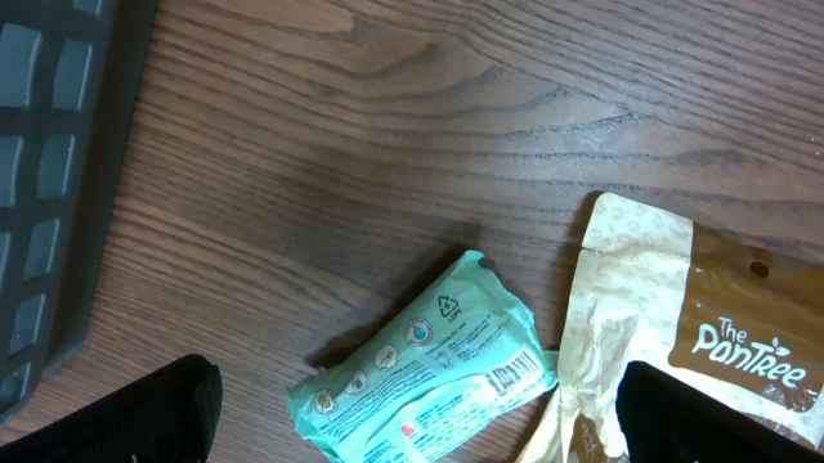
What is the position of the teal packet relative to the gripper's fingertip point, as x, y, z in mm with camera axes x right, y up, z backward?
(20, -28, -100)
